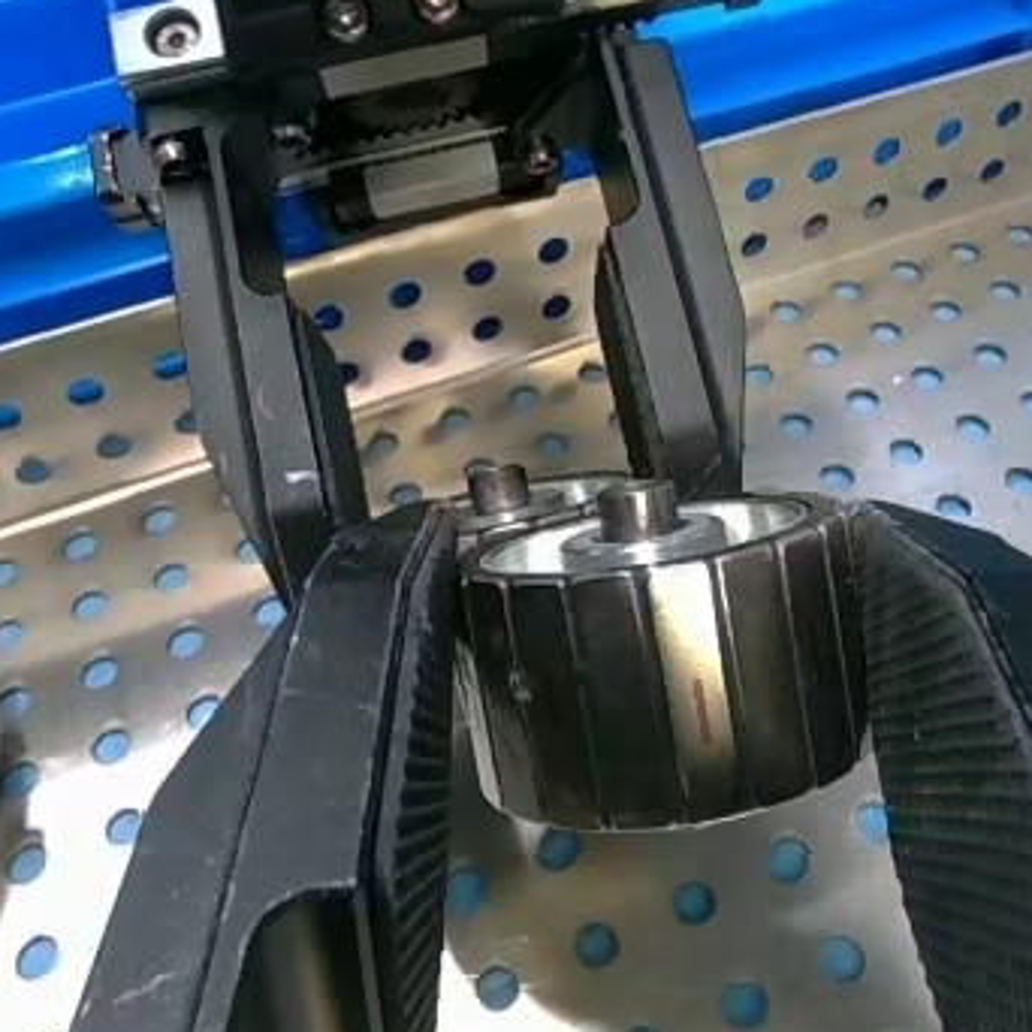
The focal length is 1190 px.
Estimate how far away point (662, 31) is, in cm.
21.3
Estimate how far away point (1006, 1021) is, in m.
0.065
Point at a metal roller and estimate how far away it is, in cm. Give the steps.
Location: (665, 653)
Endpoints: (476, 672), (851, 632)
Apparent size = sqrt((851 - 476)^2 + (672 - 632)^2) = 377 px
Physical size ≈ 3.0 cm
Depth = focal length * physical size / apparent size = 1190 * 3.0 / 377 = 9.5 cm
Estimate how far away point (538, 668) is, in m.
0.090
